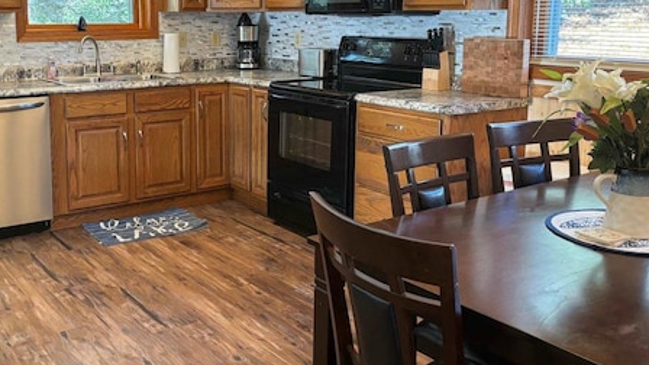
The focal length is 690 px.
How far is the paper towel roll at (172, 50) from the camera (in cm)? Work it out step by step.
Edges: (171, 32), (171, 74)
Physical size: about 30.5 cm
Size in the image = 74 - 32 = 42 px
Distance from the camera = focal length * physical size / size in the image = 690 * 30.5 / 42 = 501.1 cm
